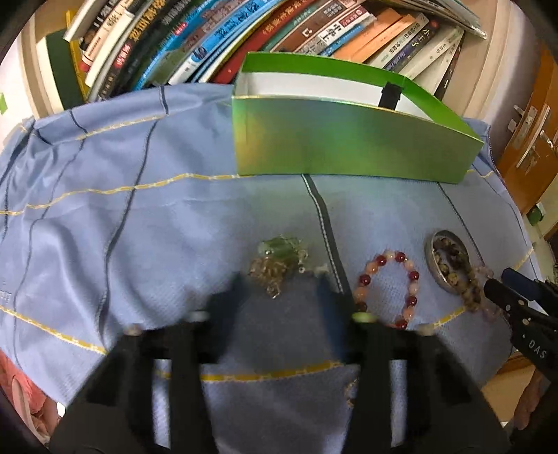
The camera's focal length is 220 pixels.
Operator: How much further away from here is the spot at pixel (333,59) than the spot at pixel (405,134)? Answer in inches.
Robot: about 4.0 inches
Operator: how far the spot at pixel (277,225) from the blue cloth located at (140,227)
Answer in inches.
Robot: about 4.3 inches
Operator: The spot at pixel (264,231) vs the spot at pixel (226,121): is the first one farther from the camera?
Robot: no
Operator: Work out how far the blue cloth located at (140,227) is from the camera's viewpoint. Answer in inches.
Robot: about 5.7 inches
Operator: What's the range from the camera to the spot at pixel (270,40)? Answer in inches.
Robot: about 9.1 inches
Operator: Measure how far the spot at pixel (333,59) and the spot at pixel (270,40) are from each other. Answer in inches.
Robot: about 3.9 inches
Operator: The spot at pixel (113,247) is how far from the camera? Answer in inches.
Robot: about 5.1 inches
